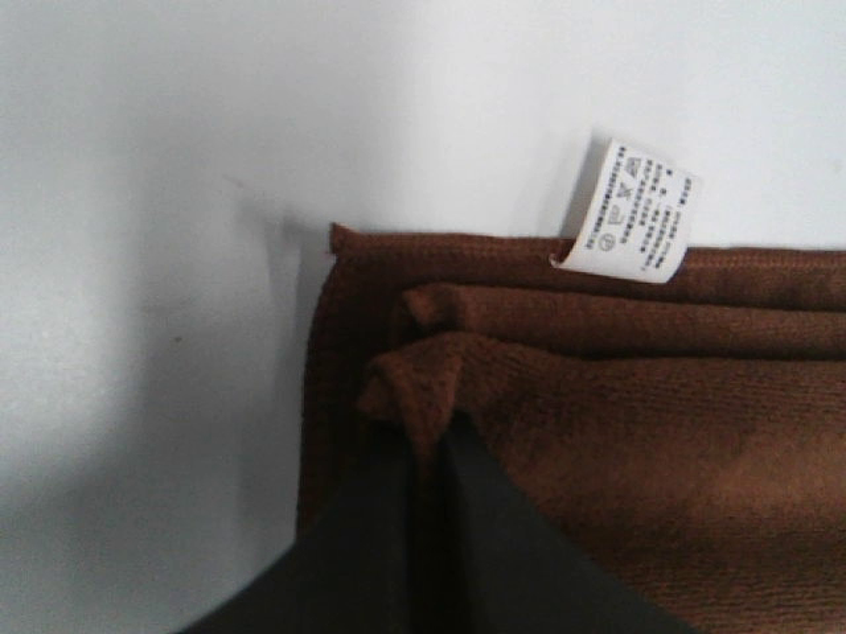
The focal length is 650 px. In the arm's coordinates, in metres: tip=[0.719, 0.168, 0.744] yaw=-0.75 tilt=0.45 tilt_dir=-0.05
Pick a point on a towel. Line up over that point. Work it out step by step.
Towel: pixel (636, 396)
Spot straight below the gripper: (396, 438)
Gap right in the picture ~ 0.042 m
Gap up in the picture ~ 0.011 m
Picture right, in the arm's axes = (cos(yaw), sin(yaw)) = (cos(-0.75), sin(-0.75)) = (0.732, -0.682)
Picture up, in the arm's axes = (-sin(yaw), cos(yaw)) = (0.682, 0.732)
Move = gap right * picture right + gap up * picture up = 0.042 * (0.732, -0.682) + 0.011 * (0.682, 0.732) = (0.038, -0.021) m
New position = tip + move = (0.719, 0.168) + (0.038, -0.021) = (0.757, 0.147) m
Distance to move = sqrt(0.038**2 + (-0.021)**2) = 0.043 m
Lined up before the move (within 0.02 m)? 0.043 >= 0.02, so no
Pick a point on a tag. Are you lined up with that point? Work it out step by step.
Tag: pixel (627, 213)
Spot straight below the gripper: (396, 438)
Gap right in the picture ~ 0.047 m
Gap up in the picture ~ 0.046 m
Picture right, in the arm's axes = (cos(yaw), sin(yaw)) = (cos(-0.75), sin(-0.75)) = (0.732, -0.682)
Picture up, in the arm's axes = (-sin(yaw), cos(yaw)) = (0.682, 0.732)
Move = gap right * picture right + gap up * picture up = 0.047 * (0.732, -0.682) + 0.046 * (0.682, 0.732) = (0.066, 0.002) m
New position = tip + move = (0.719, 0.168) + (0.066, 0.002) = (0.785, 0.170) m
Distance to move = sqrt(0.066**2 + 0.002**2) = 0.066 m
Lined up (within 0.02 m)? 0.066 >= 0.02, so no
